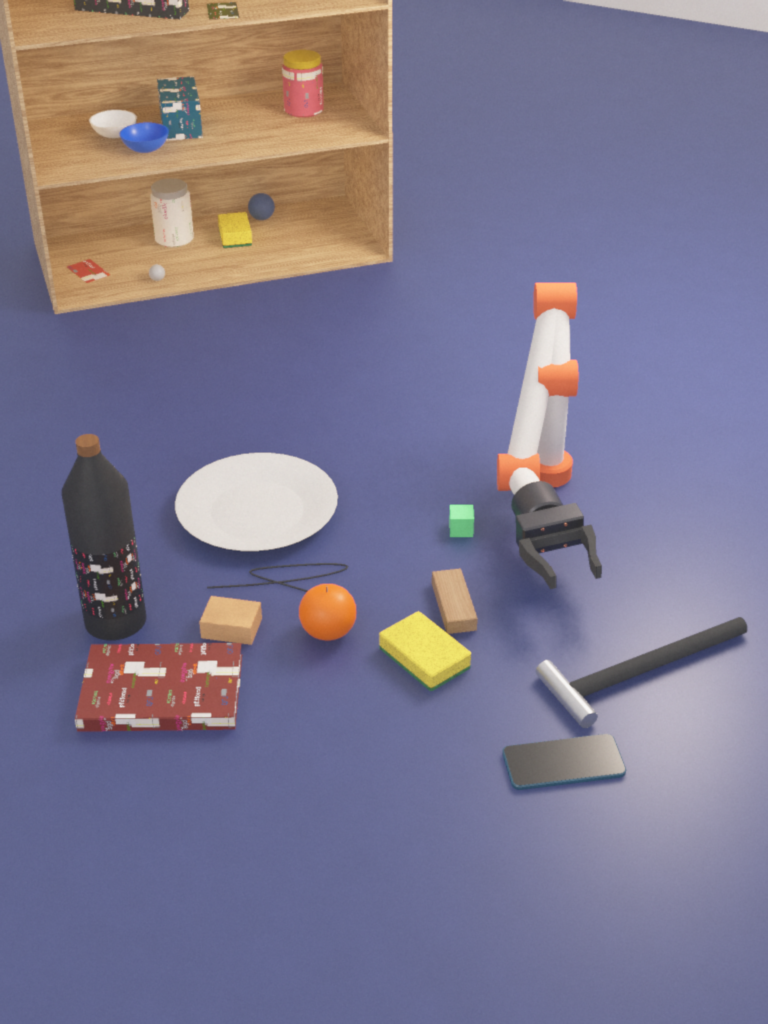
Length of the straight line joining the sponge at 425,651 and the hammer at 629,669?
0.28 m

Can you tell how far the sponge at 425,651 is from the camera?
1.95 m

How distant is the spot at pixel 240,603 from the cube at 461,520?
0.37 m

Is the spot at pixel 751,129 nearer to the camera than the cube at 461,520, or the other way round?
the cube at 461,520

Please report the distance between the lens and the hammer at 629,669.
1.93 m

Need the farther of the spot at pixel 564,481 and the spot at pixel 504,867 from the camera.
the spot at pixel 564,481

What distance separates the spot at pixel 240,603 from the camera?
2.03 m

